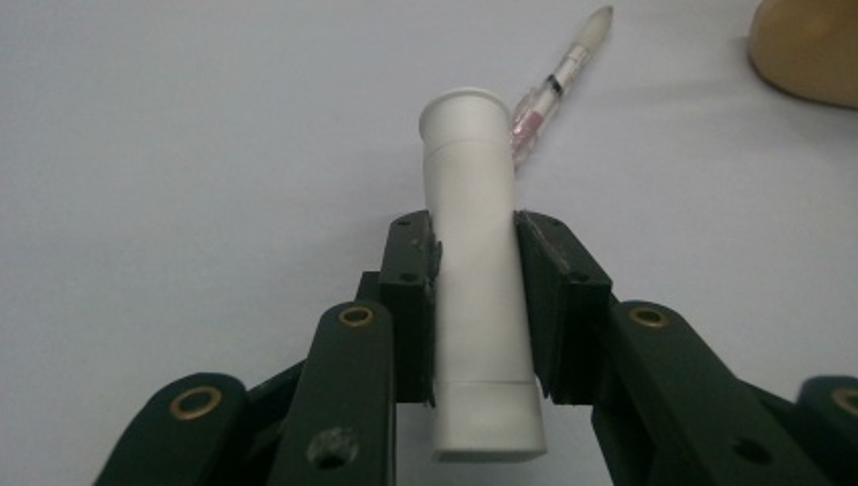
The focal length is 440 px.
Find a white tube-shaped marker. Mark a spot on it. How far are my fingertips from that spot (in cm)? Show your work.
Where the fingertips would meet: at (468, 250), depth ≈ 11.2 cm
White tube-shaped marker: at (476, 252), depth ≈ 8.9 cm
Forward = object depth − fingertip depth = 8.9 − 11.2 = -2.3 cm
Right of the fingertips ≈ 0.0 cm
Down from the fingertips ≈ 0.0 cm
Distance = √(forward² + right² + down²) = √((-2.3)² + 0.0² + 0.0²) = 2.3 cm
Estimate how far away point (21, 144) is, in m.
0.156
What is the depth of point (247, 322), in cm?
12.4
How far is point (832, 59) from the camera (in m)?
0.187
